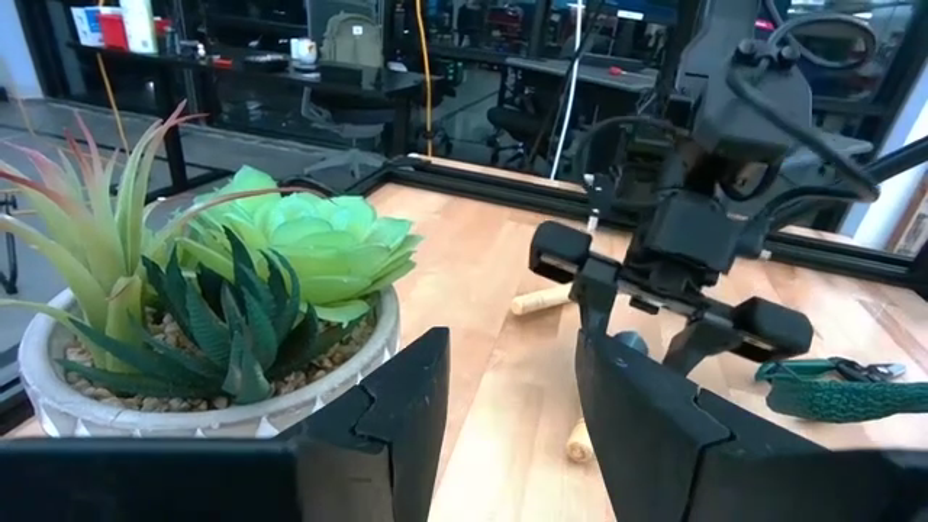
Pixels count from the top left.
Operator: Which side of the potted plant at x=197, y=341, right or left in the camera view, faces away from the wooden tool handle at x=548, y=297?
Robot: left
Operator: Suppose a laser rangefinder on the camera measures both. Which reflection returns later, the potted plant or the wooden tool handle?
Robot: the wooden tool handle
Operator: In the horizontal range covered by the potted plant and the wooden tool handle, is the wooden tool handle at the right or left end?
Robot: right
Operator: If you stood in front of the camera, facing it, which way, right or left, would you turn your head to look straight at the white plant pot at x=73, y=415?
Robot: right
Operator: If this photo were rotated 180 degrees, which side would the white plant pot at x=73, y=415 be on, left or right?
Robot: right
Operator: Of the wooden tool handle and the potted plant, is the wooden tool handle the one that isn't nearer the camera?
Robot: yes
